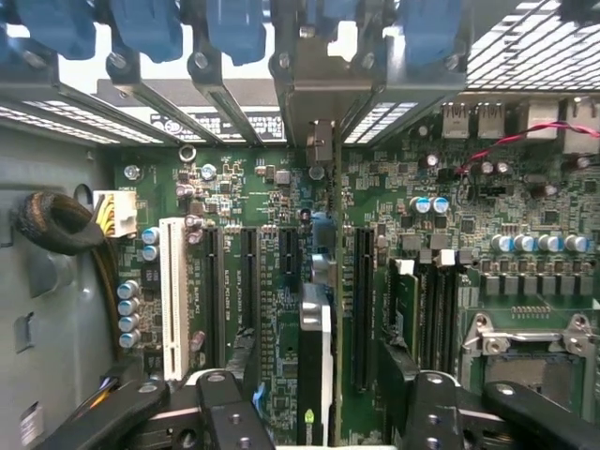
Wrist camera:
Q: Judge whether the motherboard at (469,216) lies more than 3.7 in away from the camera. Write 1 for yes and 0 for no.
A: 1
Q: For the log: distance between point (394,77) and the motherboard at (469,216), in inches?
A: About 5.3 in.
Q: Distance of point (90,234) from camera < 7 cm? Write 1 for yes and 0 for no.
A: 0
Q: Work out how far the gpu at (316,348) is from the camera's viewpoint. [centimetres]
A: About 13.5 cm.
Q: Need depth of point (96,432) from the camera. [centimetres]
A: About 7.6 cm.
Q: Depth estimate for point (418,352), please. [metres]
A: About 0.205 m.
